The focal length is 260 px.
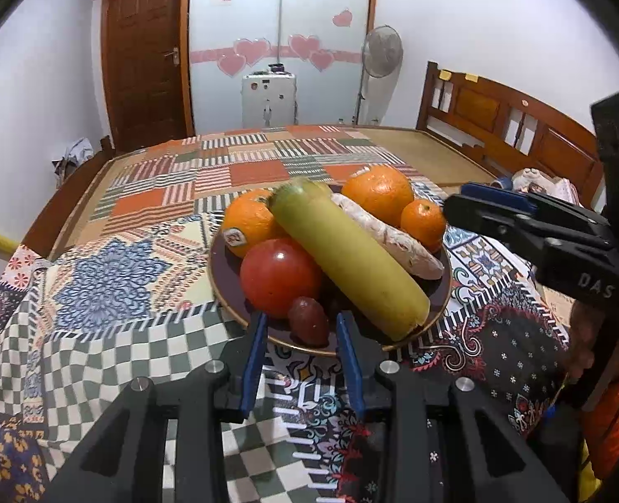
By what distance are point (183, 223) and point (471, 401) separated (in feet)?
0.93

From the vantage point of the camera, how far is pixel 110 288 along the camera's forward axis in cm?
17.9

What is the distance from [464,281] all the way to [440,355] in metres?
0.09

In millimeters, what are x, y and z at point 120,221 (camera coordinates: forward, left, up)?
(558, 520, 84)

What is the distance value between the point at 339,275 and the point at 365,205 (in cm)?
8.7

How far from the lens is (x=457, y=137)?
1.25 metres

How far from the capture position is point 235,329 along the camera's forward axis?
0.16 meters

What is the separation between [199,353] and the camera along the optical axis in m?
0.15

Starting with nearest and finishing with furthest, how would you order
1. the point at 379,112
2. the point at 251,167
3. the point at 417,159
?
the point at 251,167 → the point at 417,159 → the point at 379,112

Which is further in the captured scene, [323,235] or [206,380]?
[323,235]

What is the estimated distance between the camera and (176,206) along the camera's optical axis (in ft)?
2.02

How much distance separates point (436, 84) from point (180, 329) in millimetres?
1806

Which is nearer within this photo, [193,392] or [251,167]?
[193,392]

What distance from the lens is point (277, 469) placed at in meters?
0.10

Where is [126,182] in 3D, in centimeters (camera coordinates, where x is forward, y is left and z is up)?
(73.1, 66.5, 25.6)

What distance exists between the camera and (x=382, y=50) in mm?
1281

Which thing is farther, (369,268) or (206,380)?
(369,268)

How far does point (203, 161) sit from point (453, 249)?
86.5 cm

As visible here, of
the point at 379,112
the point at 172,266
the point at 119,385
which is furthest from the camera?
the point at 379,112

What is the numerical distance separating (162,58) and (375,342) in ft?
9.06

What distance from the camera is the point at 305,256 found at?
0.14 meters

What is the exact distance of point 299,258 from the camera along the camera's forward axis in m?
0.14

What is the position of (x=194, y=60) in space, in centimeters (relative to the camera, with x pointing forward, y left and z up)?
(136.3, 84.8, 143.9)
